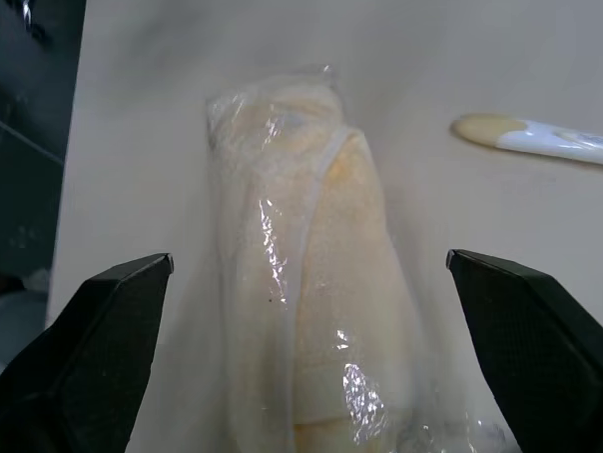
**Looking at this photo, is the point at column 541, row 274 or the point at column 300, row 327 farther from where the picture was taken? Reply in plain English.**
The point at column 300, row 327 is further.

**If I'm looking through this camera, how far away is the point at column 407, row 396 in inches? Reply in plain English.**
Approximately 4.0in.

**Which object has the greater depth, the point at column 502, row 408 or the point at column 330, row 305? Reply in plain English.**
The point at column 330, row 305 is more distant.

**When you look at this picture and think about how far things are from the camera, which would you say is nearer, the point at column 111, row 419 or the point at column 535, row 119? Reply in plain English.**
The point at column 111, row 419, it seems.

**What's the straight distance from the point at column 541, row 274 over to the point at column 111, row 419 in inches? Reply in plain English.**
They're about 3.2in apart.

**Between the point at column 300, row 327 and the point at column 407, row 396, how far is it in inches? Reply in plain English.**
I'd say 1.3in.

